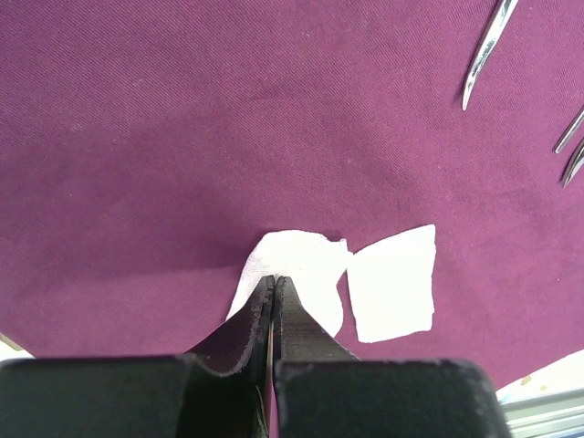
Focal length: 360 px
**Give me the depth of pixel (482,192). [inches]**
6.9 in.

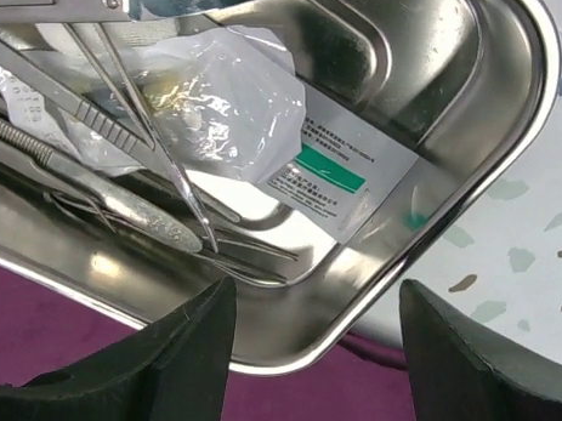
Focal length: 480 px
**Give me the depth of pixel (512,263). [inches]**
7.8 in.

